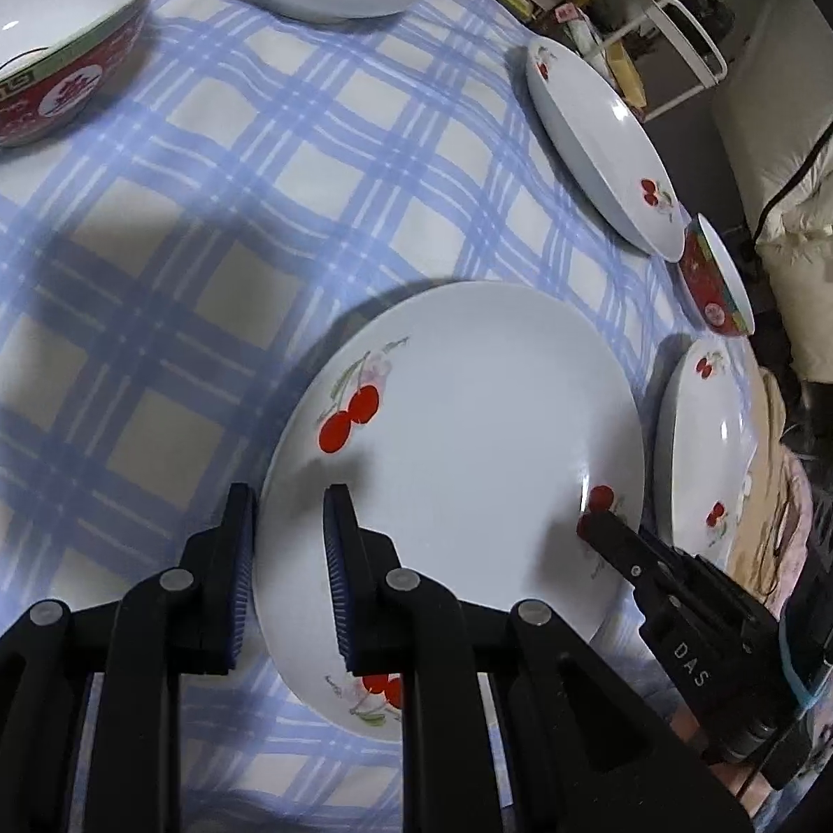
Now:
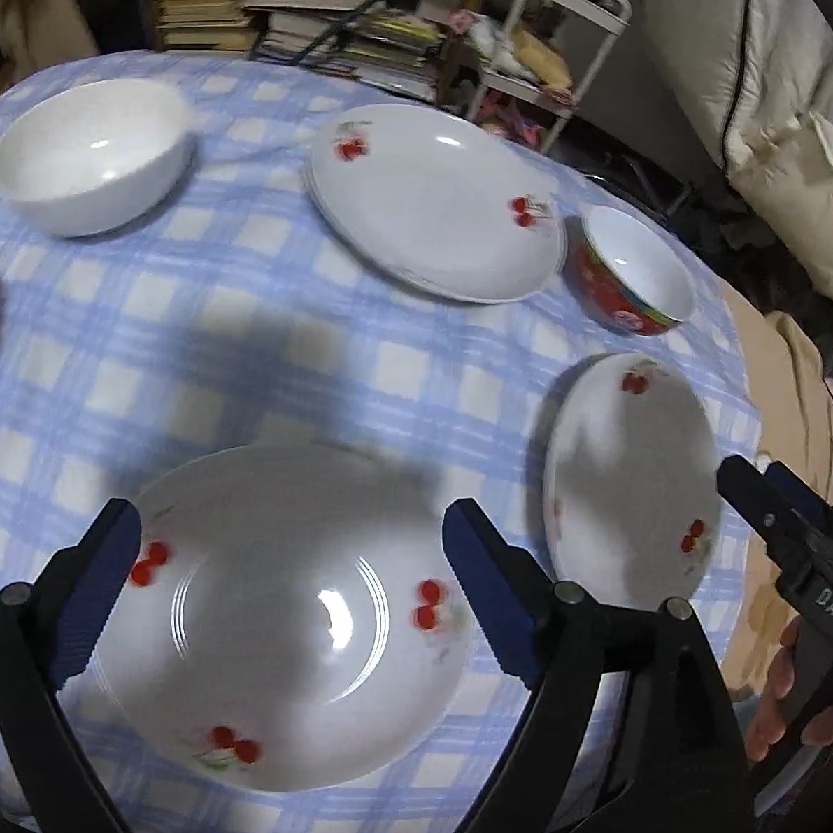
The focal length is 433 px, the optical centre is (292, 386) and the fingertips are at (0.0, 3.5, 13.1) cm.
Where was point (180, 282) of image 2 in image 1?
[409, 98]
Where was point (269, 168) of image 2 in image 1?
[475, 48]
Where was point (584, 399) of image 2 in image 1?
[685, 366]
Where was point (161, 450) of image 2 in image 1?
[392, 274]
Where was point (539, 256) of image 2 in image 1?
[668, 232]
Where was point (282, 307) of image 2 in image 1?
[509, 173]
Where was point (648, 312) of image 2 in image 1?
[733, 314]
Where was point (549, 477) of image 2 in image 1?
[664, 430]
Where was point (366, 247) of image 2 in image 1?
[570, 159]
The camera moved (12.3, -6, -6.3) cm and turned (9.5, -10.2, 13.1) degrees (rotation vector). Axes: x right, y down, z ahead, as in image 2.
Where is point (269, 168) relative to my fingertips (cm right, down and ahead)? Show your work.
In image 1: (475, 48)
Lens distortion: too large to triangulate
Depth by eye ≈ 27.7 cm
Right of the camera ≈ -1.6 cm
Down from the camera ≈ -15.3 cm
From the fingertips = (right, down, depth) - fingertips = (-1.6, -15.3, 27.7) - (0.0, 3.5, 13.1) = (-1.6, -18.8, 14.6) cm
Would closing now pinch that exact spot? no
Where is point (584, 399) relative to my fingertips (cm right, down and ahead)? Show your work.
In image 1: (685, 366)
Lens distortion: too large to triangulate
Depth by eye ≈ 22.7 cm
Right of the camera ≈ 18.3 cm
Down from the camera ≈ 0.8 cm
From the fingertips = (right, down, depth) - fingertips = (18.3, 0.8, 22.7) - (0.0, 3.5, 13.1) = (18.3, -2.7, 9.6) cm
Would closing now pinch that exact spot? no
